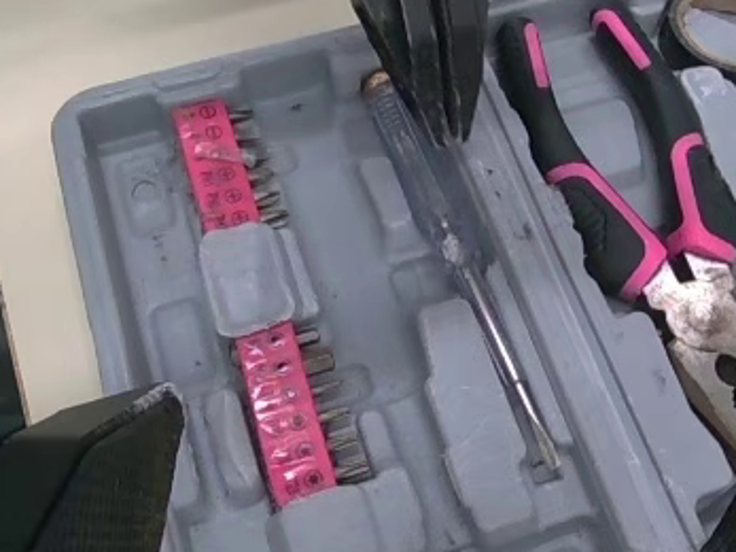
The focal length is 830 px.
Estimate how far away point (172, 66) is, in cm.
25.0
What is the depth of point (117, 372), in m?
0.21
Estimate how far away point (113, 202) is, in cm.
24.5
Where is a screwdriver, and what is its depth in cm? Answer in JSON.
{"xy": [429, 170], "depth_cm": 24.3}
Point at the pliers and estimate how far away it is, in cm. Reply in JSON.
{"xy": [715, 351], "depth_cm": 22.3}
